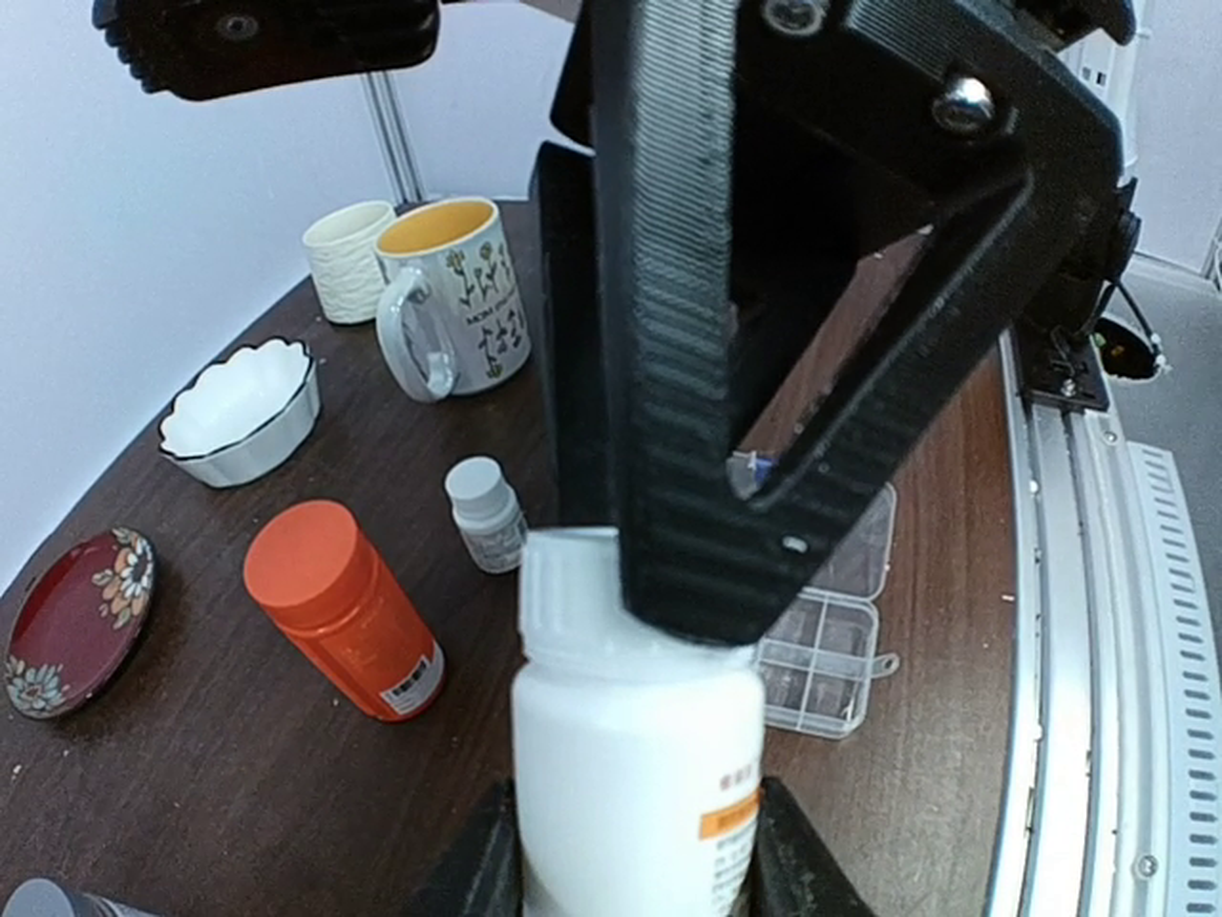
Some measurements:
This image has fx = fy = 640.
Prompt: If the robot must leave behind whichever item appears nearer the bottom of the photo, which of the small white bottle @ column 489, row 520 or the mug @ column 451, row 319 does it take?
Response: the mug

Prompt: Starting at the middle of the photo, does the path to the white bowl @ column 252, row 402 head towards or away from the right border?
Response: away from

Prompt: If the wrist turned the camera toward the white bowl @ column 252, row 402, would it be turning right or left?
Response: left

Prompt: If a printer prints this photo starting from its bottom edge, which of the mug or the small white bottle @ column 489, row 520 gets printed first?
Response: the small white bottle

